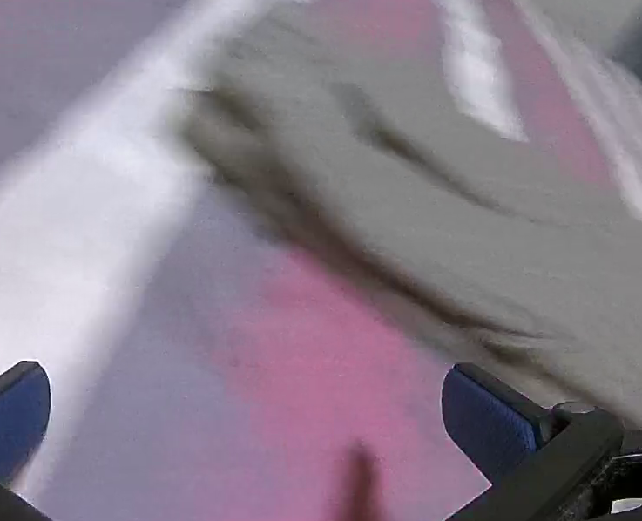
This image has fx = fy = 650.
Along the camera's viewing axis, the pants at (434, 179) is 30.3cm out.
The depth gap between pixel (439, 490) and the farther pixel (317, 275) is 4.1cm.
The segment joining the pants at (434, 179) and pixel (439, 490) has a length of 15.7cm.
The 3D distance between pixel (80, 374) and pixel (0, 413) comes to 5.4cm.
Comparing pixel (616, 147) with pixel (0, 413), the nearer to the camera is pixel (0, 413).
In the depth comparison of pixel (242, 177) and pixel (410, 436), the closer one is pixel (410, 436).
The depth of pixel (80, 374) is 15.6cm.
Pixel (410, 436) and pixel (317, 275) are 6.7cm apart.
